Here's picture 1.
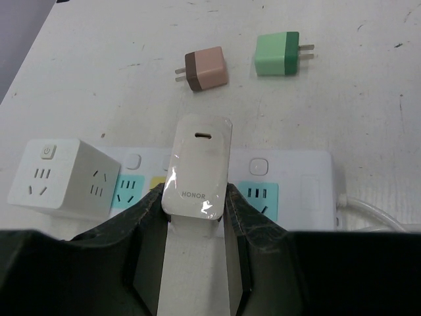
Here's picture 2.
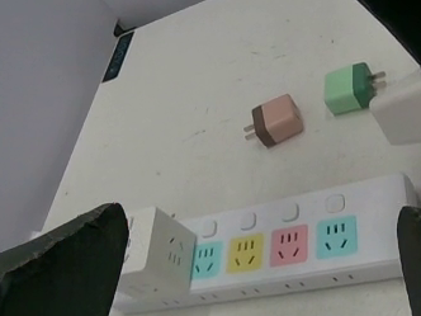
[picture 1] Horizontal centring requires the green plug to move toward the left.
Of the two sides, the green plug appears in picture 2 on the right.
